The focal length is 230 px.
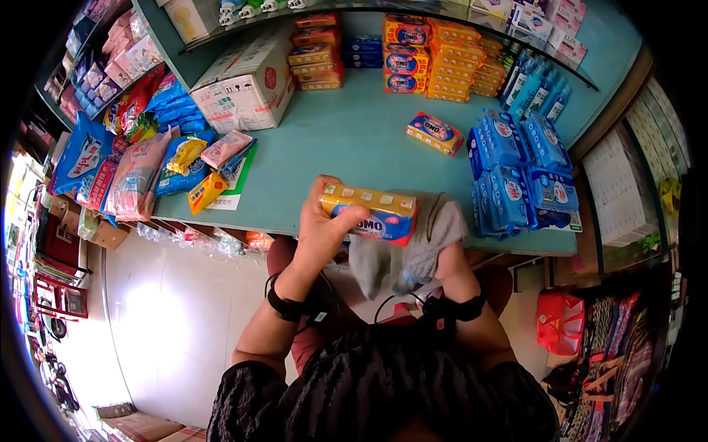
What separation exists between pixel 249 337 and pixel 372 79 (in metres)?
0.684

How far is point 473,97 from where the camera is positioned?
1.746ft

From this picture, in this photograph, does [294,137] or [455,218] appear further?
[294,137]

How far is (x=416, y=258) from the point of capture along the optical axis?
299mm

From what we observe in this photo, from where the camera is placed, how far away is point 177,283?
1.311 meters

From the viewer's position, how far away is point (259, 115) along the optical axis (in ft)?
1.504

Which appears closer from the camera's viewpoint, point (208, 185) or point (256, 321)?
point (256, 321)

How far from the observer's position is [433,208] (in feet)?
0.887

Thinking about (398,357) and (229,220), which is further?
(229,220)

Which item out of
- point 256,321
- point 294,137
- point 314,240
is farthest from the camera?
point 294,137

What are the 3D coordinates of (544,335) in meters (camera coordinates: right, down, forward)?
(0.953, 0.534, 0.711)

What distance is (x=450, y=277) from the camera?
11.52 inches

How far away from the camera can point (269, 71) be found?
1.291ft

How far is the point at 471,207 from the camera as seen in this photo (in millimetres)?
399

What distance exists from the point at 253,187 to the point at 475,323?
1.655 ft

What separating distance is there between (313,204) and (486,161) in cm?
33.3

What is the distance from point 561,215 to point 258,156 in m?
0.669

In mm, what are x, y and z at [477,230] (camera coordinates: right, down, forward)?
(235, 7, 377)

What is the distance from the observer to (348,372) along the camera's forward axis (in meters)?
0.232

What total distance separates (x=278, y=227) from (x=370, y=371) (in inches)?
13.40

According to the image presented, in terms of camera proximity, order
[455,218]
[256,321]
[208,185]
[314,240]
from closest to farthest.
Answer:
[455,218] < [314,240] < [256,321] < [208,185]

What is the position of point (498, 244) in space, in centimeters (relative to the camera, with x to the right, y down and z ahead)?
(28.9, 3.5, 38.0)

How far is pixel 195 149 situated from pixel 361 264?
489mm
